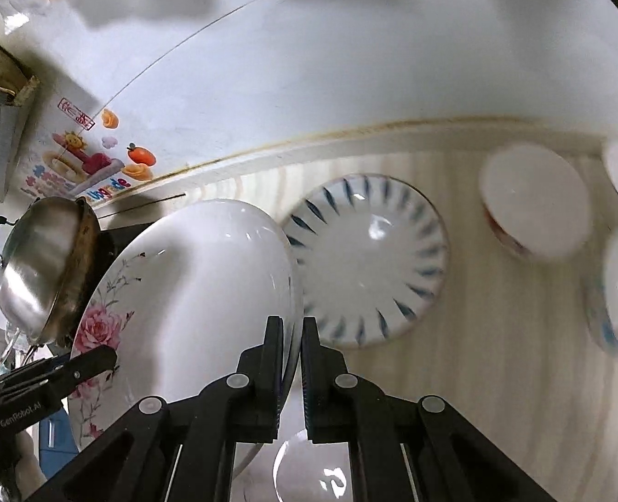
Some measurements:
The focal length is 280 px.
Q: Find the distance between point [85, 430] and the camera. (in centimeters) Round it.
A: Maybe 12 cm.
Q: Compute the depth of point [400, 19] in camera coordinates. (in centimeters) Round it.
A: Estimated at 17 cm.
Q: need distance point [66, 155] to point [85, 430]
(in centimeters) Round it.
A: They're about 57 cm apart.
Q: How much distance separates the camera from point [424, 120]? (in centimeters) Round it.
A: About 27 cm from the camera.
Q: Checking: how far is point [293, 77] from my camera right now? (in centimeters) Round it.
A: That's 25 cm.
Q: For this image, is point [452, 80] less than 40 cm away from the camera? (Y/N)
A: Y
